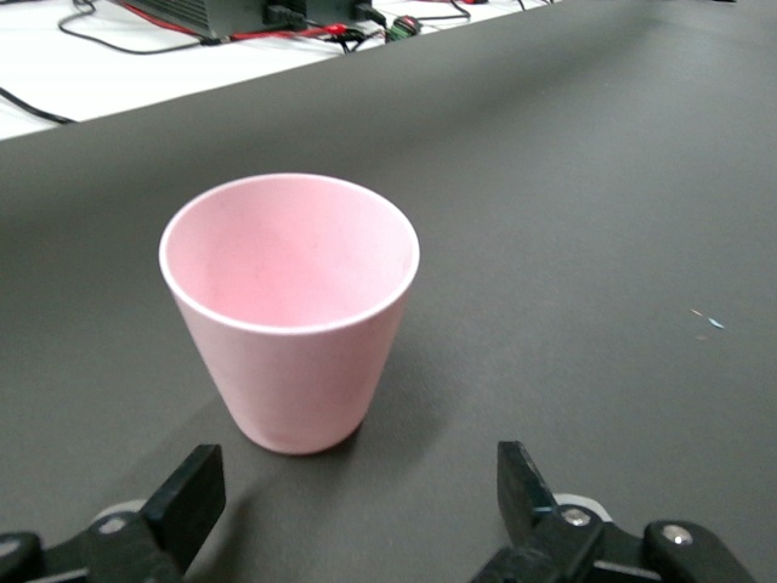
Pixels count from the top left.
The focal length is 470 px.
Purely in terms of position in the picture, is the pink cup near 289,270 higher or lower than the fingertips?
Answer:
higher
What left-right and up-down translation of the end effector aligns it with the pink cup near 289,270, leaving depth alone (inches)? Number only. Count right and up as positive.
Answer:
[-1.2, 2.8]
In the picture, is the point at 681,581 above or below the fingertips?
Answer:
below
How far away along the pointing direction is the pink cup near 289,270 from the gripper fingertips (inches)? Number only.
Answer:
1.1
